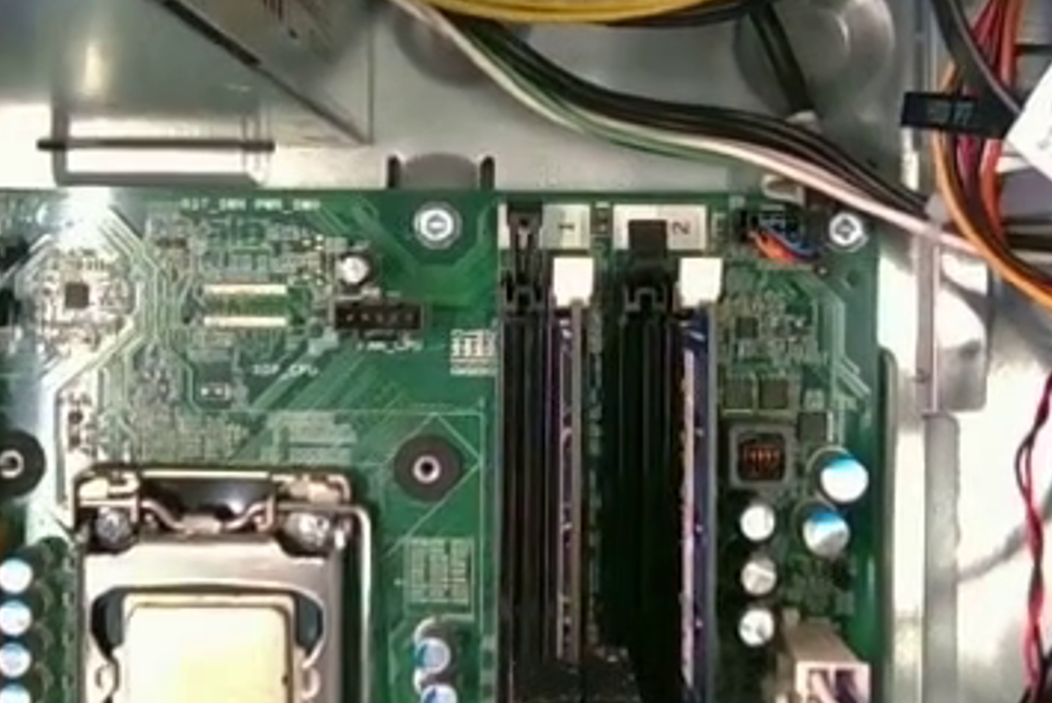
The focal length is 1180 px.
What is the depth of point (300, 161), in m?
0.216
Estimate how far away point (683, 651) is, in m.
0.190
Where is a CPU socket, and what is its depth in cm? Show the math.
Position in the image: (211, 606)
Edges: (84, 656), (341, 651)
Size in the image = √((341 - 84)² + (656 - 651)²) = 257 px
Physical size ≈ 4.5 cm
Depth = focal length · physical size / size in the image = 1180 · 4.5 / 257 = 20.7 cm
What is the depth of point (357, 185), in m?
0.216
